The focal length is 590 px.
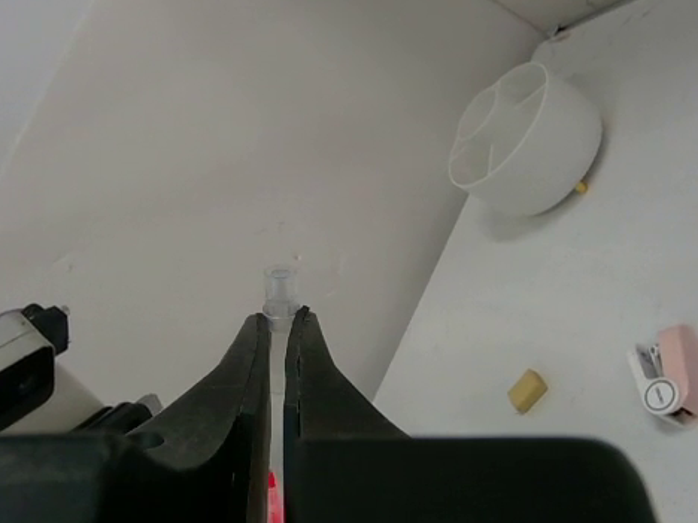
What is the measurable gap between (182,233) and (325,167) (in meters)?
0.211

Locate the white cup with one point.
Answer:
(525, 140)

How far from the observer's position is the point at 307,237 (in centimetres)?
79.7

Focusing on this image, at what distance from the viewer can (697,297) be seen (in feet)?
1.449

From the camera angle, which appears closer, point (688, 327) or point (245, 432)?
point (245, 432)

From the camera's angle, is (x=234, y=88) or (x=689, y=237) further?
(x=234, y=88)

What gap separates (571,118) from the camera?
578mm

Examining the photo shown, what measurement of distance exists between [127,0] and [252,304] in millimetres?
419

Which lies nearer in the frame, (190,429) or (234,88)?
(190,429)

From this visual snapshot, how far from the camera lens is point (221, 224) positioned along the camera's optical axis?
76.1cm

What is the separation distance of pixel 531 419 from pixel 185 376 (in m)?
0.423

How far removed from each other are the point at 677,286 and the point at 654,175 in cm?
12.2

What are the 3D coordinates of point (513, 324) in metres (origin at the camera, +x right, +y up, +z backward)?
(0.166, -0.063, -0.611)

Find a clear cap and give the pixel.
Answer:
[276,289]

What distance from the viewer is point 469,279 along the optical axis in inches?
28.51

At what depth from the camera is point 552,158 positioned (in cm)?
57.8

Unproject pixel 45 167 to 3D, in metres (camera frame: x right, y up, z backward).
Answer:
(-0.373, 0.115, -0.695)

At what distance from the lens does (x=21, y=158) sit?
687 mm

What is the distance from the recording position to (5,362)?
21.1 centimetres
